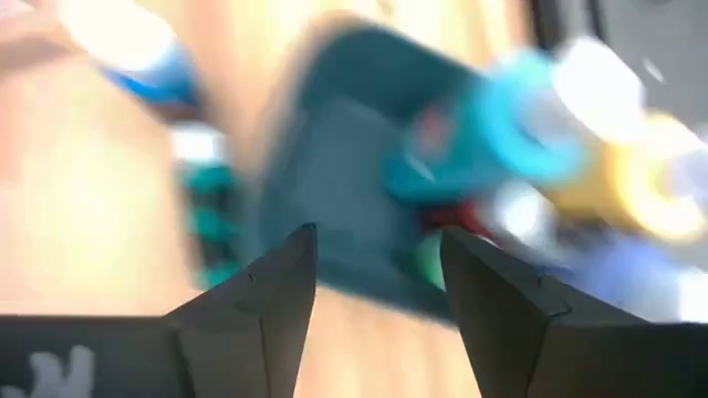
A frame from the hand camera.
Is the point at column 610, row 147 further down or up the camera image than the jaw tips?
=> In the camera image, the point at column 610, row 147 appears further up.
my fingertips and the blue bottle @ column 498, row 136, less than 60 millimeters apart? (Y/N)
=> N
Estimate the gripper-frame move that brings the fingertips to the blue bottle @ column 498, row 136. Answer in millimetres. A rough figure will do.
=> Shift 48 millimeters to the right, 30 millimeters up and 46 millimeters forward.
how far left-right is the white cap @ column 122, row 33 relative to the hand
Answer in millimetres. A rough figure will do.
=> Best guess: 104 millimeters to the left.
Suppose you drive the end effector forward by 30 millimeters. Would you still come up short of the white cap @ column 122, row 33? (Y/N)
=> Y
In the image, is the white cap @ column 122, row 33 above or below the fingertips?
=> The white cap @ column 122, row 33 appears above the fingertips in the image.
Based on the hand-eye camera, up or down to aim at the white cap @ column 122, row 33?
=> Up, in its own frame.
